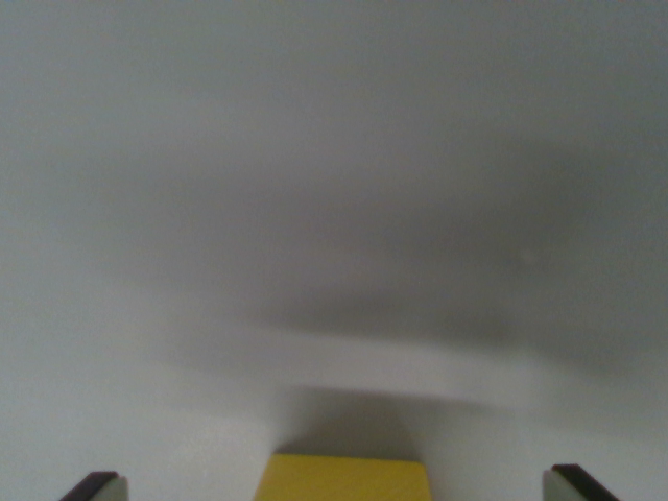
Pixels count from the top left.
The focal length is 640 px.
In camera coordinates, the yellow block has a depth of 16.9cm.
